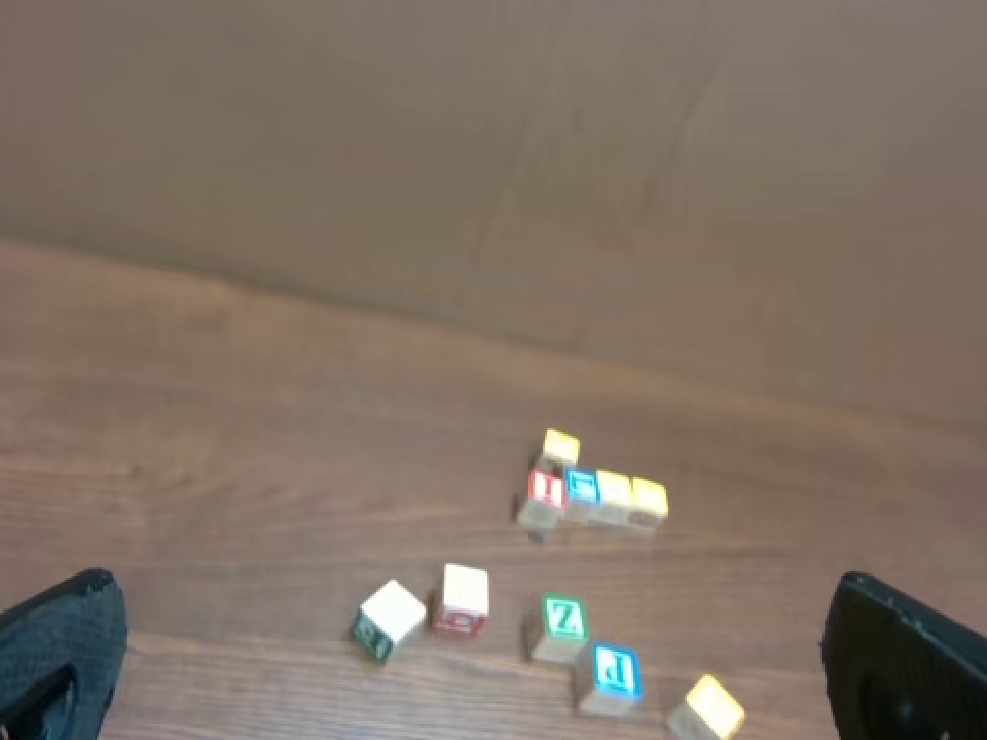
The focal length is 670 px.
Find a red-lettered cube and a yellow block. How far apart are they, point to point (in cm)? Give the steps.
Red-lettered cube: pixel (465, 588), depth ≈ 42.7 cm
Yellow block: pixel (712, 701), depth ≈ 41.5 cm
Offset in the image plane ≈ 16.9 cm
Depth offset = 42.7 - 41.5 = 1.2 cm
Straight-line distance = sqrt(offset in the image plane^2 + depth offset^2) = sqrt(16.9^2 + 1.2^2) = 16.9 cm
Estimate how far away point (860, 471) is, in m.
0.740
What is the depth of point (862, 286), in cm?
74.3
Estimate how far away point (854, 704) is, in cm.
8.6
